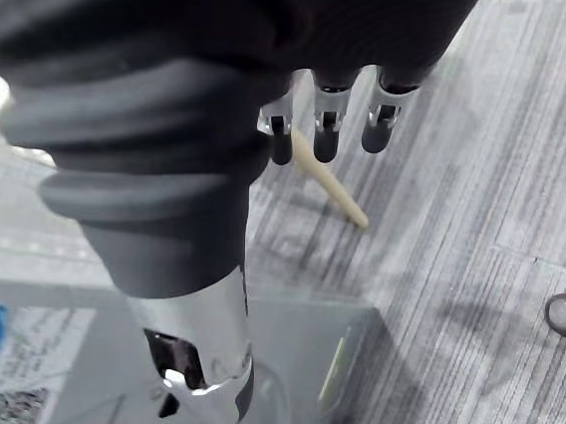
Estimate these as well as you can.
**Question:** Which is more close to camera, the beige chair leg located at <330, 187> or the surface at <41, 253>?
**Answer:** The surface at <41, 253>.

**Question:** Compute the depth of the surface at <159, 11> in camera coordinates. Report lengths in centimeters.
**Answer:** 3.8 centimeters.

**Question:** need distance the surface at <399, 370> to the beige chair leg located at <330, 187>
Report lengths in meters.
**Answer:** 0.343 meters.

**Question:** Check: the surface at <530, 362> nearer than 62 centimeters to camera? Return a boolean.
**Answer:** True

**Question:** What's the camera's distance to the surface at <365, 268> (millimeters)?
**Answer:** 594 millimeters.

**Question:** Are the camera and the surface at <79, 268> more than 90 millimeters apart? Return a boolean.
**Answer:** True

